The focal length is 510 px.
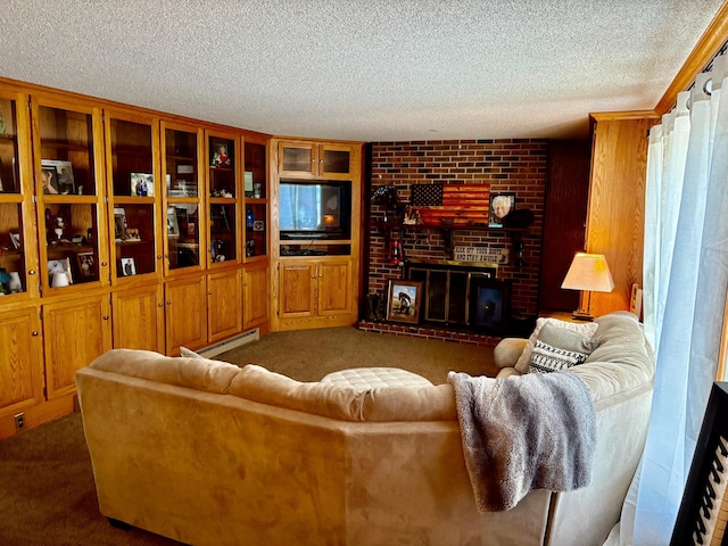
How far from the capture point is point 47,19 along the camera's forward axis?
2.03 meters

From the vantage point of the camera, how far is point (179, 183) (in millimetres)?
4504

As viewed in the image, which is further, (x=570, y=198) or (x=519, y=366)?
(x=570, y=198)

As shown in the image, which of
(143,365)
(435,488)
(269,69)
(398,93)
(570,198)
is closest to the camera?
(435,488)

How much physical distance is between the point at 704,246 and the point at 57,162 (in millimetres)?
3704

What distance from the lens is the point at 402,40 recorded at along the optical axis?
220cm

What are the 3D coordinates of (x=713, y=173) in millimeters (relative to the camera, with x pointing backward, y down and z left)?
(-1657, -321, -1127)

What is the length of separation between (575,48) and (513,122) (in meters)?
2.11

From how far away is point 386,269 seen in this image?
6125 mm

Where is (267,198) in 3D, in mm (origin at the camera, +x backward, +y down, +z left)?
(-5641, -817, 1054)

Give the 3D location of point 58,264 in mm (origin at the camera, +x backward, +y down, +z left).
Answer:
(-3512, -58, 2085)

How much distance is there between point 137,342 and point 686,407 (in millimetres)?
3743

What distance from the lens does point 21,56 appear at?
8.34 ft

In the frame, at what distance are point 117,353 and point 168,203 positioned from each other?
2.43m

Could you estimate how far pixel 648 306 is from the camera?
121 inches

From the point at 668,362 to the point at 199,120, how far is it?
4041 millimetres

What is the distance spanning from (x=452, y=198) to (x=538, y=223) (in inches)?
37.8

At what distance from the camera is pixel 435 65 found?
2.58 meters

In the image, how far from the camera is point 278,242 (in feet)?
18.9

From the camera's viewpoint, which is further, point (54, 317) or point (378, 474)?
point (54, 317)

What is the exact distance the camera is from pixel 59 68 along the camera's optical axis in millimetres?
2791

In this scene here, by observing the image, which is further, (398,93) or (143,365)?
(398,93)

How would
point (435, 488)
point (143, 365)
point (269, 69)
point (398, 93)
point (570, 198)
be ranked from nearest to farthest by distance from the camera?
point (435, 488)
point (143, 365)
point (269, 69)
point (398, 93)
point (570, 198)
